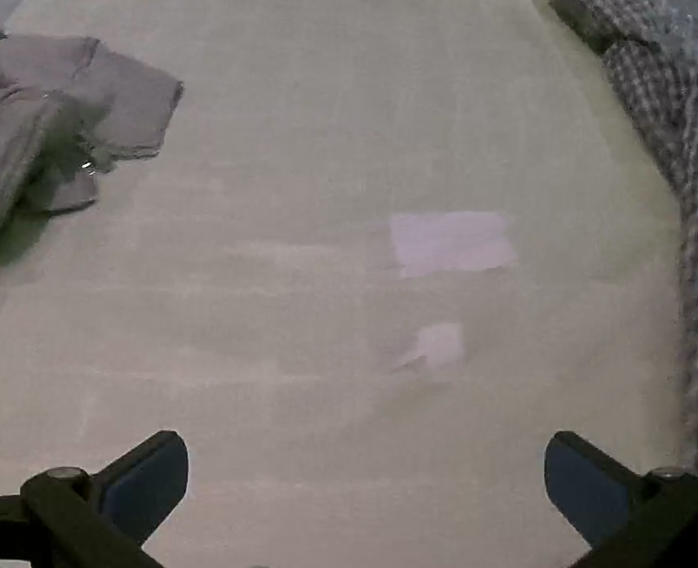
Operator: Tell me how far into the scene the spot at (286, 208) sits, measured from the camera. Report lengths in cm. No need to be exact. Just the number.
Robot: 30
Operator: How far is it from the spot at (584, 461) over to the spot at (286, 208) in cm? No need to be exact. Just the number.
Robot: 22
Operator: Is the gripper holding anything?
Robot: No, there's nothing between the gripper's fingers.
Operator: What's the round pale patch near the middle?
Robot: The pale patch near the middle isn't round; it's roughly rectangular.
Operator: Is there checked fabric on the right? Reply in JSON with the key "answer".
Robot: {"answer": "yes"}
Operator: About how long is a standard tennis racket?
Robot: A standard adult tennis racket is about 69 cm (27 inches) long.
